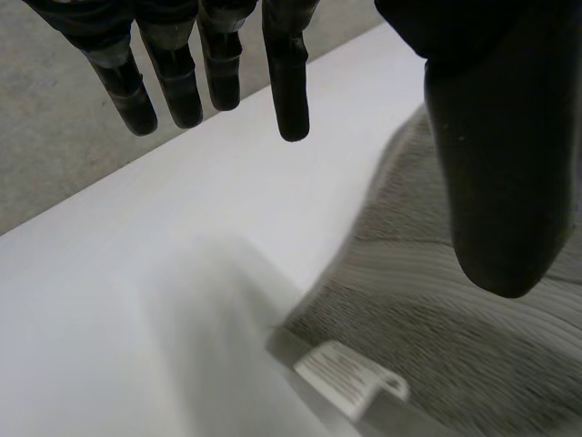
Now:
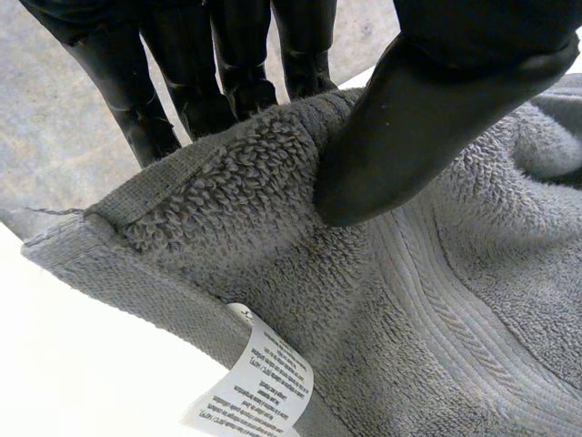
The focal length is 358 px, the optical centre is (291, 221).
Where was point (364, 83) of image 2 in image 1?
[312, 73]
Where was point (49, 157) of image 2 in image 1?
out of view
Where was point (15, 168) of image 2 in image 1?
out of view
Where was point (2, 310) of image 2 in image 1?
out of view
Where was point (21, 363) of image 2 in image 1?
out of view
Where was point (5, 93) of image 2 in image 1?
out of view
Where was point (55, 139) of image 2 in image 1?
out of view
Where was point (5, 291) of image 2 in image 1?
out of view
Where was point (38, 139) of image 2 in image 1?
out of view
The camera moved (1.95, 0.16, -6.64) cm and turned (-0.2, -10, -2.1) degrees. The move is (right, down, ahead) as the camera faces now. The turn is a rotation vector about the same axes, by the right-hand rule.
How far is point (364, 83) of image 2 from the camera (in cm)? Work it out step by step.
Match in image 1: (312, 73)
Lens distortion: small
With the camera's turn undone = (312, 73) rotated by (0.2, 10, 2.1) degrees = (382, 70)
Disparity in x = 382 - 364 = 18 px
Pixels from centre = 382 - 291 = 91 px
Depth = (focal length * move right - pixels from centre * move ahead) / disparity = (358 * 1.95 - 91 * (-6.64)) / 18 = (698.1 - (-604.24)) / 18 = 1302.34 / 18 = 72.4 cm
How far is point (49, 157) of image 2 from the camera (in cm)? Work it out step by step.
Match in image 1: out of view, so can't triangulate
Depth: about 60.4 cm
